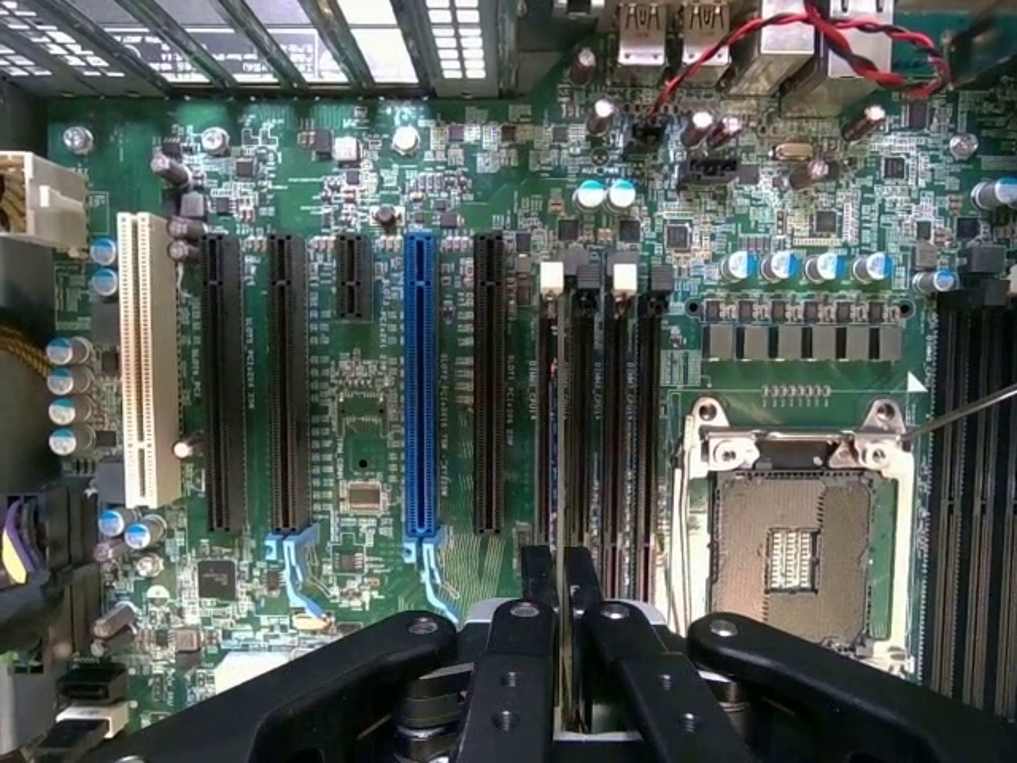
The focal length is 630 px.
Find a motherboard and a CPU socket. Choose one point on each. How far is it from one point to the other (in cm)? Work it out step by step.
Motherboard: pixel (371, 431), depth ≈ 19.6 cm
CPU socket: pixel (790, 533), depth ≈ 19.6 cm
Offset across the image ≈ 13.6 cm
Depth offset = 19.6 - 19.6 = 0.0 cm
Distance = sqrt(offset across the image^2 + depth offset^2) = sqrt(13.6^2 + 0.0^2) = 13.6 cm
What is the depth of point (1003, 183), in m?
0.184
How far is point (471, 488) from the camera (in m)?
0.197
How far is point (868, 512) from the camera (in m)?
0.196
